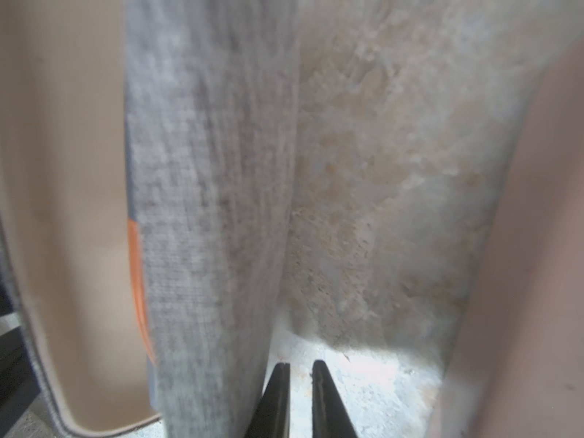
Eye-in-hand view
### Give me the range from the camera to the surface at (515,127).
64 mm

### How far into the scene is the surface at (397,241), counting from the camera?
83 mm

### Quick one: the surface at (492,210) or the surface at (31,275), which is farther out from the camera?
the surface at (31,275)

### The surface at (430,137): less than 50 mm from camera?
no

